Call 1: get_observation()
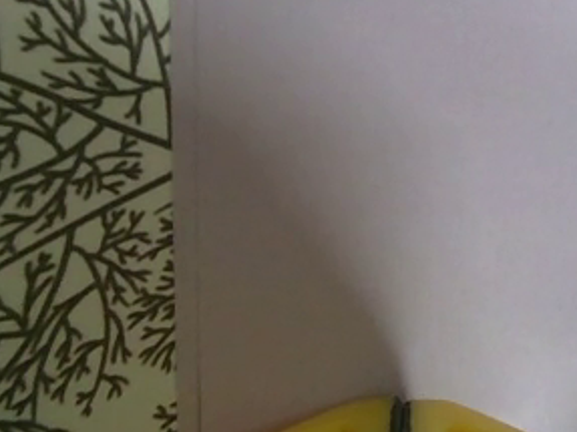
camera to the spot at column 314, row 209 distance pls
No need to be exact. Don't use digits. Eight centimetres
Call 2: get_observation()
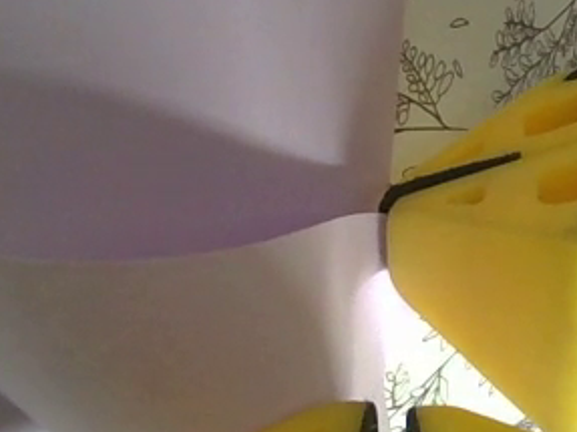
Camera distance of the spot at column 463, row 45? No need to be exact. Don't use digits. Thirteen centimetres
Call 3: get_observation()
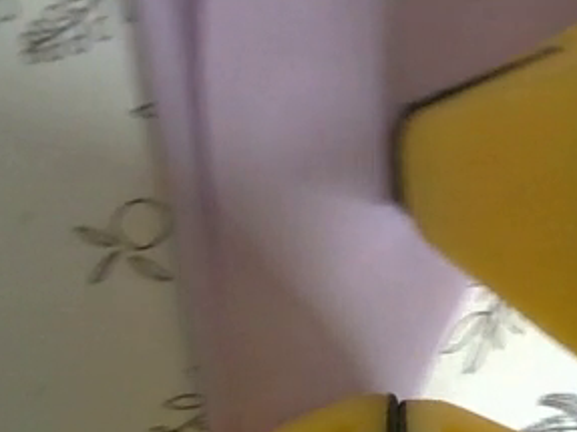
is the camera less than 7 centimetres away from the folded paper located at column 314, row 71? No
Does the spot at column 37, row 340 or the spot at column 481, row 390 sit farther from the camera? The spot at column 481, row 390
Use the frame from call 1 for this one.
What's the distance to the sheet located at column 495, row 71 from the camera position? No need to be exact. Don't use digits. Nine centimetres
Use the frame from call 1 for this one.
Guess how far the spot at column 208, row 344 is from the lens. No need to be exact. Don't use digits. Eight centimetres
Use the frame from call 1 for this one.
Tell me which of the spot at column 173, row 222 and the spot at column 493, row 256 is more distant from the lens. The spot at column 493, row 256
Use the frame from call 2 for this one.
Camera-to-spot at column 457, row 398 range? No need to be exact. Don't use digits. Sixteen centimetres
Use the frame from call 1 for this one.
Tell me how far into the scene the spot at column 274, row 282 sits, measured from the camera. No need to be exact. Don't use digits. Eight centimetres
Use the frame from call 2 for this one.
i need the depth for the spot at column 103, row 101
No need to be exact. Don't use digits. Nine centimetres
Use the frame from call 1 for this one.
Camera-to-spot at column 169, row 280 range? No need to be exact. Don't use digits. Eight centimetres
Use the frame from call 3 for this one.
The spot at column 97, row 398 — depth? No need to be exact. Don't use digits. Nine centimetres
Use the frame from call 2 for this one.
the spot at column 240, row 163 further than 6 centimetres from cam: Yes
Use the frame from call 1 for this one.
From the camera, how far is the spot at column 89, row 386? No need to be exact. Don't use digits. Seven centimetres
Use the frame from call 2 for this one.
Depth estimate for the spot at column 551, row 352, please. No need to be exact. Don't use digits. Nine centimetres
